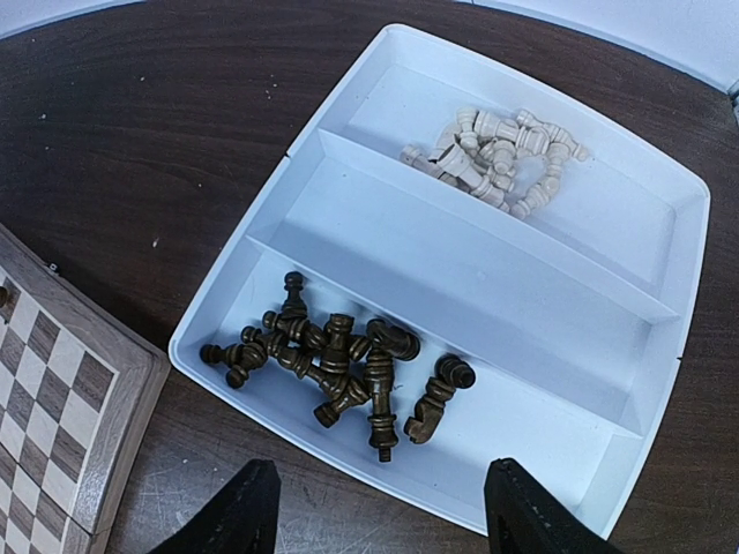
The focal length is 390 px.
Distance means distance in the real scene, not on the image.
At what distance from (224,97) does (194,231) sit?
0.118 meters

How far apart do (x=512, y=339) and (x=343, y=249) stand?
0.384ft

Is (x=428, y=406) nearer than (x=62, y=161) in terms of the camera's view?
Yes

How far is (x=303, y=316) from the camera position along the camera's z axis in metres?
0.223

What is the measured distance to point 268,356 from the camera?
0.721 feet

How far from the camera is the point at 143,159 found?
27.0 cm

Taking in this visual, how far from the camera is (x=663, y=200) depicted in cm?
24.7

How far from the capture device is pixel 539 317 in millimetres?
228

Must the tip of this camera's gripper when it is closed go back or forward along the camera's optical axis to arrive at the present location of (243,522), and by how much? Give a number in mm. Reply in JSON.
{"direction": "back", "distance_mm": 21}

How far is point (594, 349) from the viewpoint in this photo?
0.728 ft

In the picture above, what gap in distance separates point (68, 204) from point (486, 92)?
0.355 m

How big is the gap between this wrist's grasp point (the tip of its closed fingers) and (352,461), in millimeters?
106

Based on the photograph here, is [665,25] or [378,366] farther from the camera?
[665,25]

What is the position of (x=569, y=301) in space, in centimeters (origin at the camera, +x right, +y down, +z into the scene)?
(12.5, 1.8, 23.0)

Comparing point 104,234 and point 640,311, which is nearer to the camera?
point 640,311

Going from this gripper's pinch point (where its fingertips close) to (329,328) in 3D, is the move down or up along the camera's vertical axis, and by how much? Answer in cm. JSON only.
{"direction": "up", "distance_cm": 2.5}

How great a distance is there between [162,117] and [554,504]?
355 millimetres

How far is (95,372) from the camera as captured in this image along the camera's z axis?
8.01 inches

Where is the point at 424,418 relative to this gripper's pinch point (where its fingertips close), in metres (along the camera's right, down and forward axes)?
(0.025, 0.024, 0.110)

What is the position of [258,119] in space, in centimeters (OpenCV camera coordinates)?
(-8.9, -11.8, 27.4)

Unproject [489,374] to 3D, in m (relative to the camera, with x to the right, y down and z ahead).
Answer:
(0.067, 0.060, 0.221)

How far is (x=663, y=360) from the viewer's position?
0.193m

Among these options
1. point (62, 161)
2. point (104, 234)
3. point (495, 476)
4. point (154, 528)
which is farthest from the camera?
point (62, 161)

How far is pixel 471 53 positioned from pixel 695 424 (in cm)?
31.8

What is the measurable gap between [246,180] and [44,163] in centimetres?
23.6

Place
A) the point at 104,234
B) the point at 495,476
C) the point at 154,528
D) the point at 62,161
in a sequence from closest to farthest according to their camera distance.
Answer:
the point at 495,476 < the point at 154,528 < the point at 104,234 < the point at 62,161

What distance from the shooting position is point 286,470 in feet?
0.697
